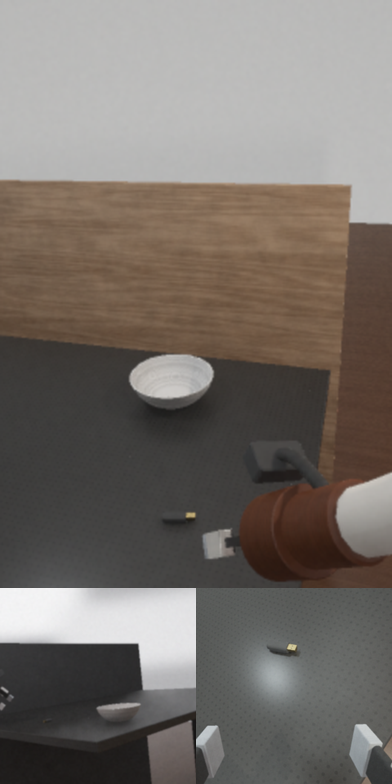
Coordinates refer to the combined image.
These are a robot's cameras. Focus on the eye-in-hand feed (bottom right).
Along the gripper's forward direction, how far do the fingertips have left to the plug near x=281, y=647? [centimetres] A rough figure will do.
Estimated 15 cm.
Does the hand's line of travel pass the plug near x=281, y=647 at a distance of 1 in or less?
Nope
